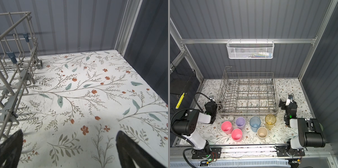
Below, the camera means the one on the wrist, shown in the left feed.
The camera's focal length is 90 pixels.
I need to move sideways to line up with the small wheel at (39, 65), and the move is eleven centimetres left.
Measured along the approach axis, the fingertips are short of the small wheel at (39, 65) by twenty-six centimetres.
